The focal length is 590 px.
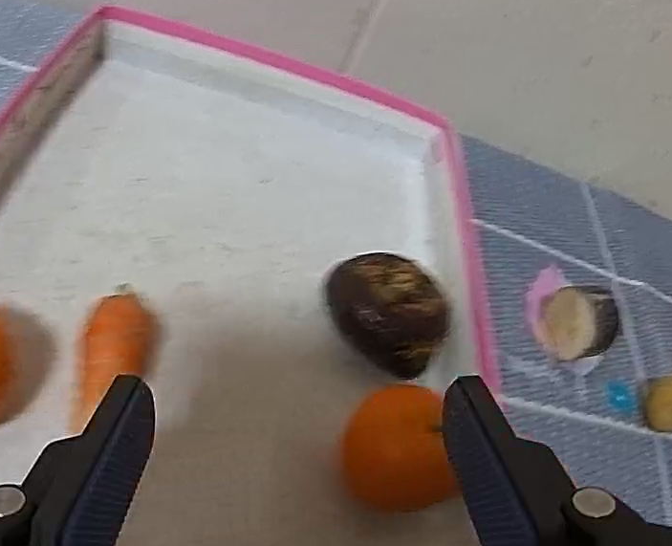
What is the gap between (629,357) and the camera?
27.8 cm

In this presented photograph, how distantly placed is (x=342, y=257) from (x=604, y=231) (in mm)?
197

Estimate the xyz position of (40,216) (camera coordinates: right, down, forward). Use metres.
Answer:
(-0.108, -0.019, 0.195)

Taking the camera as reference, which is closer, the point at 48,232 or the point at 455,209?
the point at 48,232

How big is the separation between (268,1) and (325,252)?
15.8 cm

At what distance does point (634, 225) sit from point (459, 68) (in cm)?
16.3

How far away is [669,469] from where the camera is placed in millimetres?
238

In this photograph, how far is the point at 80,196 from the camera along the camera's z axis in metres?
0.208

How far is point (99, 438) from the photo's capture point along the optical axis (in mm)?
89

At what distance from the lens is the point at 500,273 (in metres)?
0.278

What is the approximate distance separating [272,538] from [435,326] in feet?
0.302

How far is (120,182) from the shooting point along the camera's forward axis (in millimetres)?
220

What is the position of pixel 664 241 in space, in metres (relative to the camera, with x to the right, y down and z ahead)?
(0.235, -0.018, 0.372)

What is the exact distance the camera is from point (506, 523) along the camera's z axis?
0.082 meters

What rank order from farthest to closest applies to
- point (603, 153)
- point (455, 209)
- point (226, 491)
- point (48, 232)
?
point (603, 153)
point (455, 209)
point (48, 232)
point (226, 491)

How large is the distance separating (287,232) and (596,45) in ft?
0.740

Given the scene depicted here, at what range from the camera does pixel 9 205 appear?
0.629 ft

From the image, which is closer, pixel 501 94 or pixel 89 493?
pixel 89 493

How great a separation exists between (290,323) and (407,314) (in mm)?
42

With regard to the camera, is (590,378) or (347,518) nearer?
(347,518)

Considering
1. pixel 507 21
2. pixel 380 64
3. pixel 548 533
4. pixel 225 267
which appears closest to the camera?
pixel 548 533

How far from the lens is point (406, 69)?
33.0cm

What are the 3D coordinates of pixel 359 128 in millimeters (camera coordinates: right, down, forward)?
(13, -73, 292)
